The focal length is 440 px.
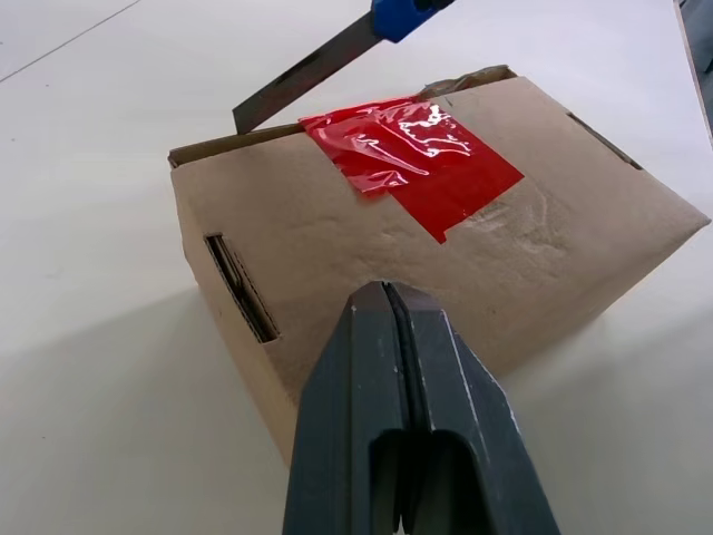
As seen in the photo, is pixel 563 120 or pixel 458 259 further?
pixel 563 120

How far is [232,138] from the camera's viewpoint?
0.133 meters

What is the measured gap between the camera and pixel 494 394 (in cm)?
6.2

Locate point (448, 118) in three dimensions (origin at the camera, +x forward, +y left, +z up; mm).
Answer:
(151, -32, 52)

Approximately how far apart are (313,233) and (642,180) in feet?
0.379

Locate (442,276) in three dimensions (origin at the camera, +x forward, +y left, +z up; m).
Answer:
(0.111, -0.022, -0.002)

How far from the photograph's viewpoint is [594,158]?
0.493 ft

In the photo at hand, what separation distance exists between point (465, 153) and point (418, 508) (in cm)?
10.9

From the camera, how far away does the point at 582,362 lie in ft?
0.573

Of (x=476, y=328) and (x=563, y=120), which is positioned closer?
(x=476, y=328)

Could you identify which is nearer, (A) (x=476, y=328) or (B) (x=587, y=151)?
(A) (x=476, y=328)

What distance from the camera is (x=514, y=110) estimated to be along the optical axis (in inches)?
6.29

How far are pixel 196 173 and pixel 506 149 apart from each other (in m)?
0.098

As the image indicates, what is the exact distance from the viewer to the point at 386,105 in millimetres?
148

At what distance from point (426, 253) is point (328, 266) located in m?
0.026

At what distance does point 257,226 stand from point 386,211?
0.035m

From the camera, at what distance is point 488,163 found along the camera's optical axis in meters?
0.140

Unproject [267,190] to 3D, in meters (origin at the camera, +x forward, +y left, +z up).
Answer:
(0.120, 0.024, 0.021)

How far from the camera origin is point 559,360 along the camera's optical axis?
0.174 m

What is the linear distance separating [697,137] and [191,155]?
0.331 metres

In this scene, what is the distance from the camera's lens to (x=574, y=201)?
136 mm
